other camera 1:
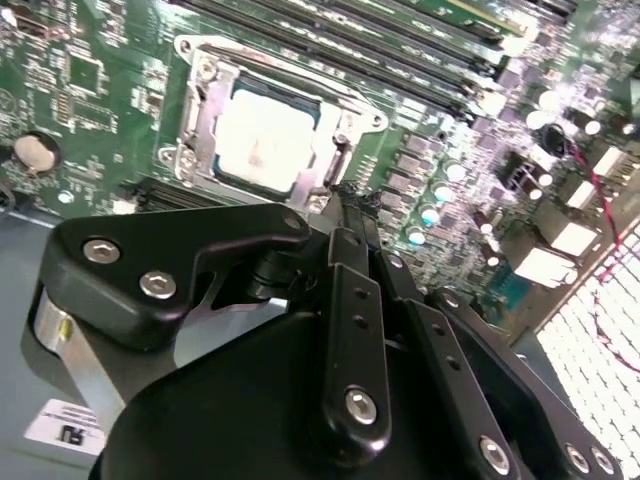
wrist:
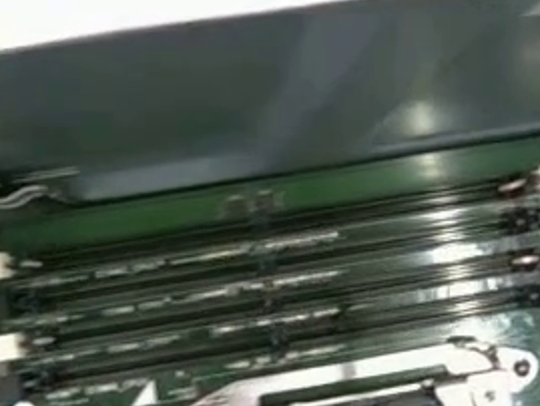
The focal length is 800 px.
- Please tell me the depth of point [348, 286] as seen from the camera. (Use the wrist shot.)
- 21.8cm.
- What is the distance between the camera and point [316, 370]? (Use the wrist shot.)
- 21.3cm.
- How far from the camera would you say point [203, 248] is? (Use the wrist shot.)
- 21.4cm.
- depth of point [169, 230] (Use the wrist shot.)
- 21.4cm.
